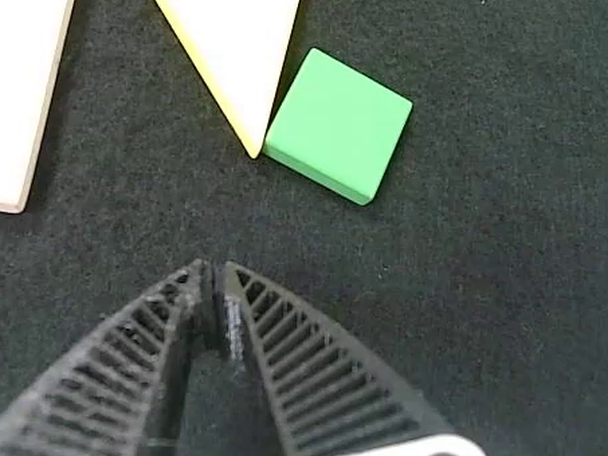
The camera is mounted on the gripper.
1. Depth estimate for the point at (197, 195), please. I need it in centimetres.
16.7
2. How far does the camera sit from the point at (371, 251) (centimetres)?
17.9
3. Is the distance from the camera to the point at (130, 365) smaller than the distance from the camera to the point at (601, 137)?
Yes
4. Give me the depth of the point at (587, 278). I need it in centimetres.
19.9
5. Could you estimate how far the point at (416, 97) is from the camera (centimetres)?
19.6
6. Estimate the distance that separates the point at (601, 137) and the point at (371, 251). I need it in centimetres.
9.7
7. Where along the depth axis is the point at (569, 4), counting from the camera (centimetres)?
22.5
